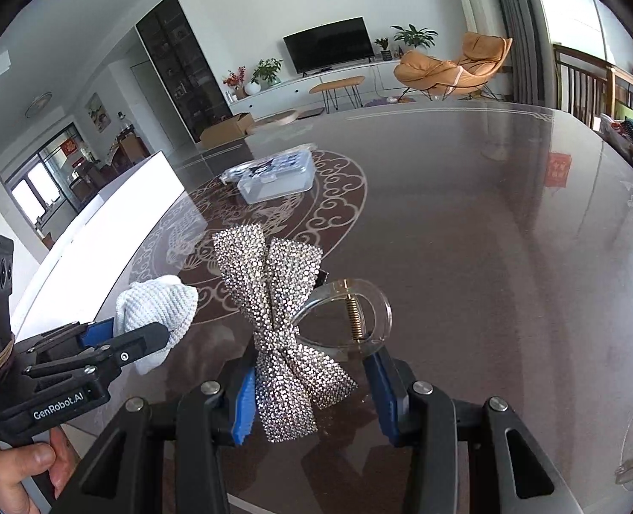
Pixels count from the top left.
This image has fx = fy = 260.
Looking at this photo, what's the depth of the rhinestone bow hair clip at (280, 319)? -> around 90 mm
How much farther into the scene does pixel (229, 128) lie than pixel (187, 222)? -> around 2392 mm
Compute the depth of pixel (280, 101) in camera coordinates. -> around 2697 mm
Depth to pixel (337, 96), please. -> around 2379 mm
